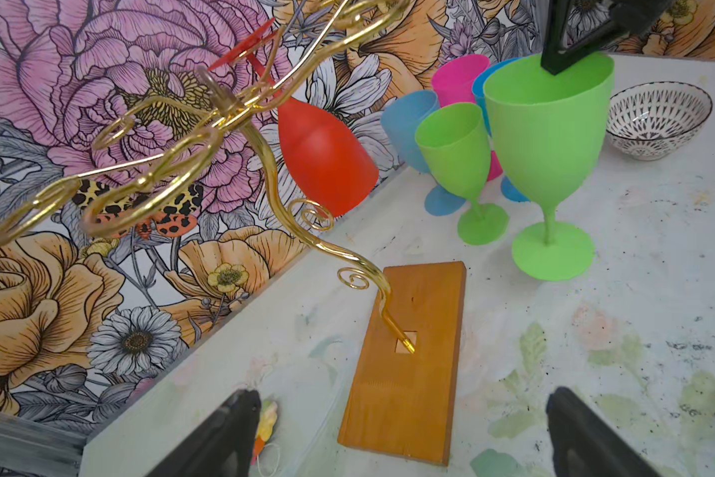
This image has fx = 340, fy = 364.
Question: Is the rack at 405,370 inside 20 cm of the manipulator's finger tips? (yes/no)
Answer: no

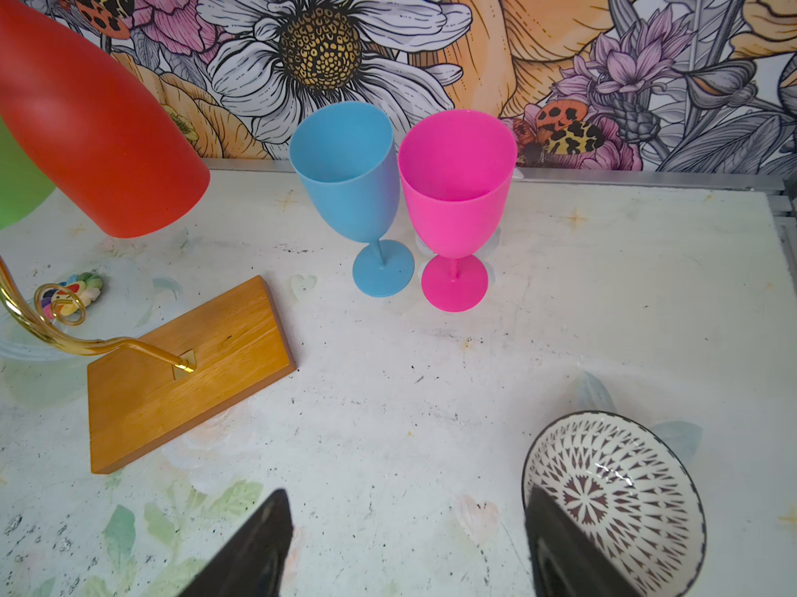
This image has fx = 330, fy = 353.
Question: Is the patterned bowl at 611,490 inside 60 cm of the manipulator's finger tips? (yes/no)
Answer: yes

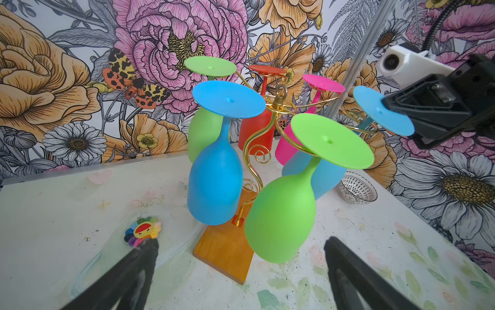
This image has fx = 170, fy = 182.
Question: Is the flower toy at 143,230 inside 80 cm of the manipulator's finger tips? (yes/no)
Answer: yes

